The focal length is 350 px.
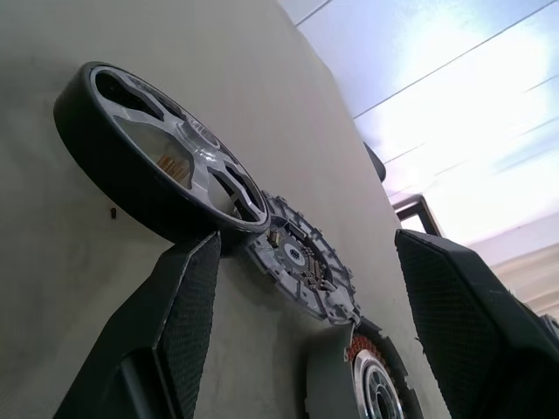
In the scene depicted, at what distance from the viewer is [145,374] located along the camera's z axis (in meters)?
0.059

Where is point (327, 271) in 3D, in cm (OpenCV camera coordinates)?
(3.0, 3.5, 20.3)

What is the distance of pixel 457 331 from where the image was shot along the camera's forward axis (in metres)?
0.070

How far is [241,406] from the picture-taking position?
0.119 meters

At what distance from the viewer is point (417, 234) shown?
97 mm

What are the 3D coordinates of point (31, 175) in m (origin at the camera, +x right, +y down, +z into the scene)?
(-0.068, -0.011, 0.095)

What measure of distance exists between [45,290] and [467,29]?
3.354 ft

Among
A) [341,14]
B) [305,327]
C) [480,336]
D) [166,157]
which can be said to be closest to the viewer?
[480,336]

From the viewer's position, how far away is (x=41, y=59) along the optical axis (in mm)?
117

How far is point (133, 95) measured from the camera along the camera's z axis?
0.119 metres

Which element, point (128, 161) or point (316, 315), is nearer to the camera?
point (128, 161)

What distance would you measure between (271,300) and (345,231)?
0.192m

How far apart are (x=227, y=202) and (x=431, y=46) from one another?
0.903 metres

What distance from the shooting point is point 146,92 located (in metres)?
0.124

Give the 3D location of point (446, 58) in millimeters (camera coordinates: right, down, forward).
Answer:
(445, -408, 884)

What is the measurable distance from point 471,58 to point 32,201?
3.524 ft

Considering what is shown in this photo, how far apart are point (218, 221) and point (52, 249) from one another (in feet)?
0.147

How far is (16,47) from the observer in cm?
11.1

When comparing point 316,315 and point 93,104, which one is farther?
point 316,315

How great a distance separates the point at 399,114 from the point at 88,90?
3.451 ft

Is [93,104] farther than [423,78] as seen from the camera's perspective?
No

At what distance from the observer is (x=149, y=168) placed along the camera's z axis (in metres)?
0.091

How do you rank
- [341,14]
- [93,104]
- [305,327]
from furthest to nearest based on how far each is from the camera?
[341,14], [305,327], [93,104]
